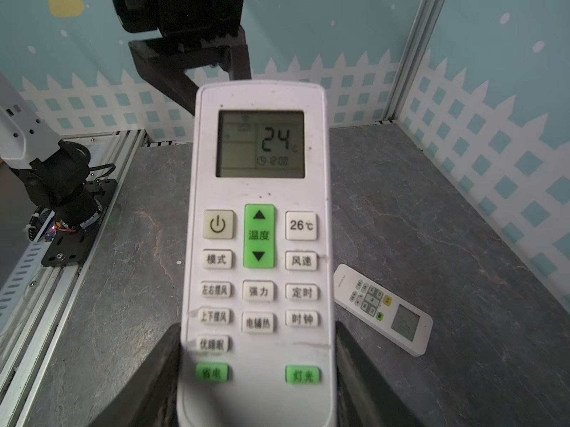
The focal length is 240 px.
Is the gap between the camera and the remote control seen at (259, 221) smaller than 20 cm?
Answer:
yes
Point (274, 73) or point (208, 251): which one is nearer the camera?
Answer:
point (208, 251)
Depth to point (27, 243), please. Use cm. No need to be exact. Digits only.
Answer:
39
Depth to point (65, 348), please. Use cm. No need to be exact. Digits only.
Answer:
30
How far are point (65, 348) and the remote control seen at (259, 221) from each other? Use cm. No need to be exact. Digits only.
Answer:
40
